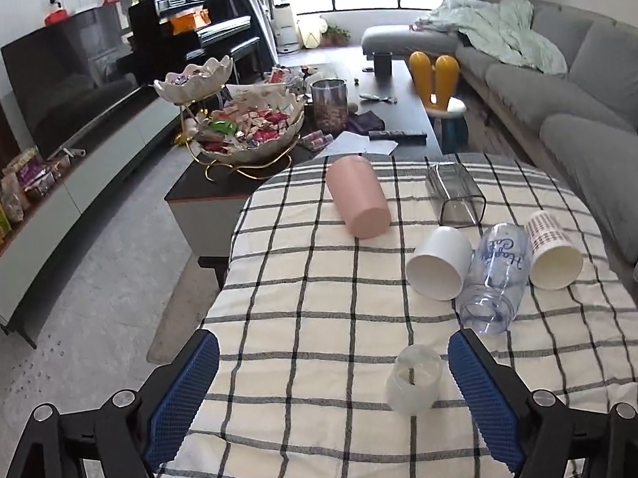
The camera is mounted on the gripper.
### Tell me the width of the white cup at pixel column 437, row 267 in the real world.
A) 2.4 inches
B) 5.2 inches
A

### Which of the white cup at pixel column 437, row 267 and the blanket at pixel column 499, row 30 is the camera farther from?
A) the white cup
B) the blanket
B

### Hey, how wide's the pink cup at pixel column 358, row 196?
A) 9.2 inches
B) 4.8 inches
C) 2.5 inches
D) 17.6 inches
C

